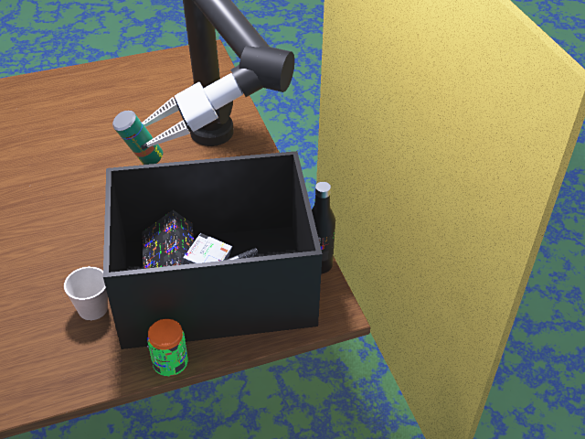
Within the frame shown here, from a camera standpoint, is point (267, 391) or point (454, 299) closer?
point (454, 299)

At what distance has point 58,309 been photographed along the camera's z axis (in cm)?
160.5

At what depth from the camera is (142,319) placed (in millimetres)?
1480

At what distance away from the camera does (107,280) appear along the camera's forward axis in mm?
1387

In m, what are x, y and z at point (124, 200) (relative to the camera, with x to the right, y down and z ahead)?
(-0.359, -0.040, 1.646)

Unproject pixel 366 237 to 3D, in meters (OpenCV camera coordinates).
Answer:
(0.242, 0.059, 2.528)

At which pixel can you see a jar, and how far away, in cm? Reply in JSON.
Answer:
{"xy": [167, 347], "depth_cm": 142.6}

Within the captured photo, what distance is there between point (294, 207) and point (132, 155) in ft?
1.661

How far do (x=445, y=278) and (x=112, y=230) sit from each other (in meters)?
0.908

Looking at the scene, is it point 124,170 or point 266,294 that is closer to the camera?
point 266,294

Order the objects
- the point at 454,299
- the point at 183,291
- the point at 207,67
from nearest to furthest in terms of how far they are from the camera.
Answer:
1. the point at 183,291
2. the point at 207,67
3. the point at 454,299

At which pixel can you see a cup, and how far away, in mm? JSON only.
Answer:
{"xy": [85, 288], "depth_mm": 1603}

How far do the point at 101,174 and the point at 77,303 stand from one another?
46.7 cm

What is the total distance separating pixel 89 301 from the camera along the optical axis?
1527 mm

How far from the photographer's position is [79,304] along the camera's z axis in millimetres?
1534

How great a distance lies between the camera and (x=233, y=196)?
168.5cm

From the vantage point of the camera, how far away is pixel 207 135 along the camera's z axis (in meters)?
1.962

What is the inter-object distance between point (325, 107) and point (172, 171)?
110.9 centimetres

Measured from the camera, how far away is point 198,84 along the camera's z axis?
5.363 ft
